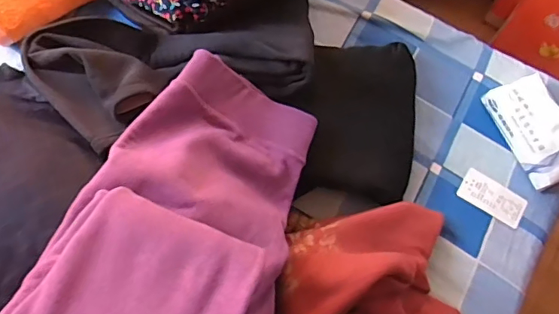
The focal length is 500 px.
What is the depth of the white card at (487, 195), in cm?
82.1
